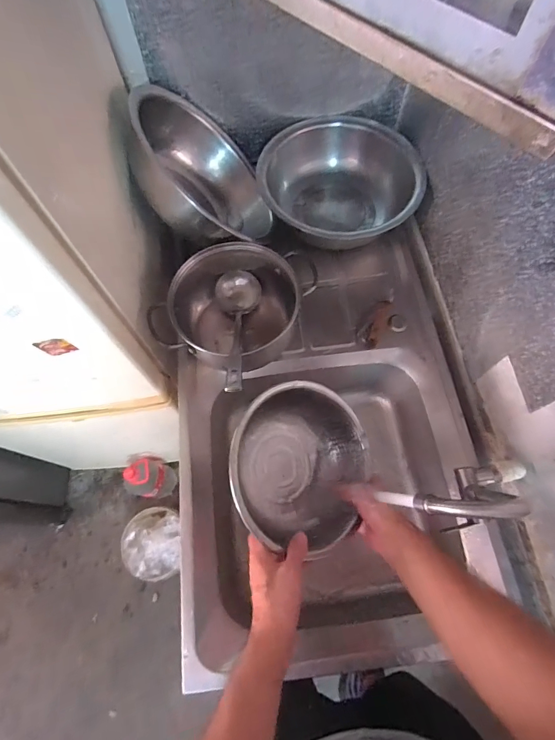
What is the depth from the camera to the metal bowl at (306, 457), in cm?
56.3
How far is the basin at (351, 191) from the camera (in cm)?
80.7
